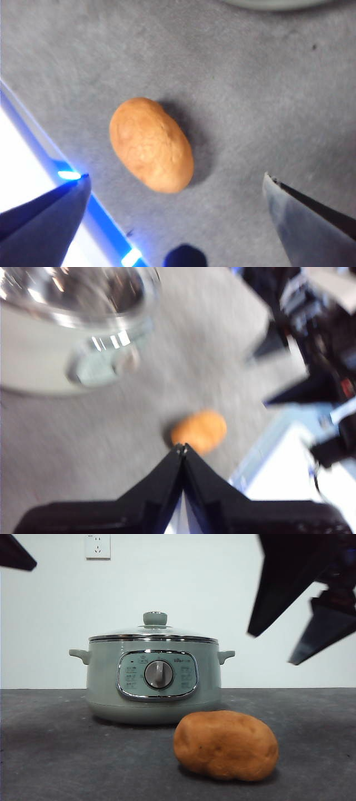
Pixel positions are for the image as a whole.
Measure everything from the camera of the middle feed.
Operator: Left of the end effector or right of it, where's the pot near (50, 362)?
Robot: Left, as far as I can tell.
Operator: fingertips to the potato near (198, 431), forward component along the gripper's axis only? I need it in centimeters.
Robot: Around 21.1 cm forward.
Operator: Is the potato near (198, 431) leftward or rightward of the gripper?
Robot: Right, I think.
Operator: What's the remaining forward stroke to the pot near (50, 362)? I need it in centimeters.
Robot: About 13.3 cm, forward only.
